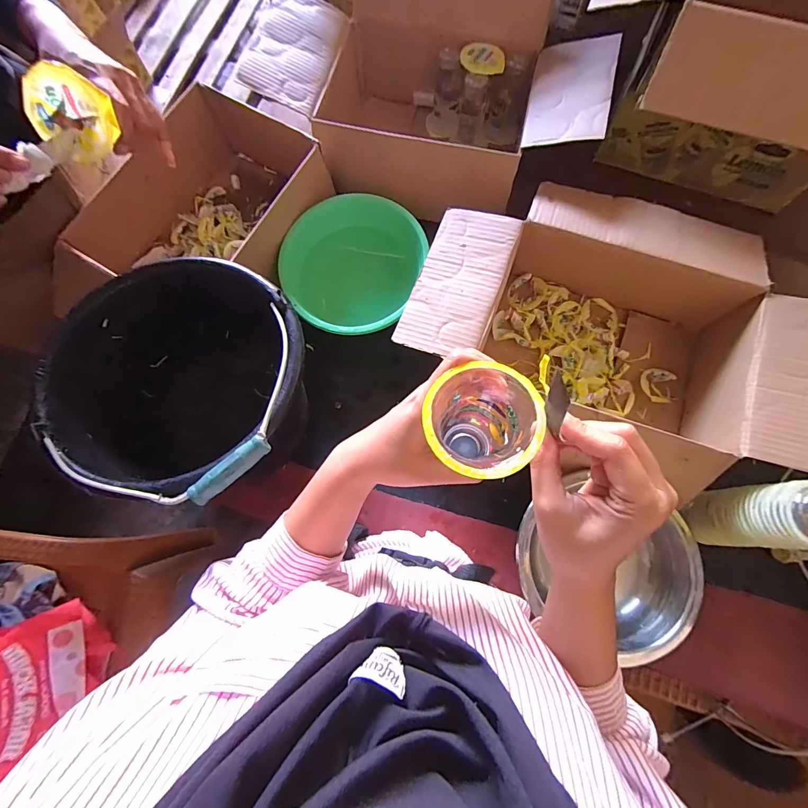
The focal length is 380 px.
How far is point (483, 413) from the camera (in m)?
0.26
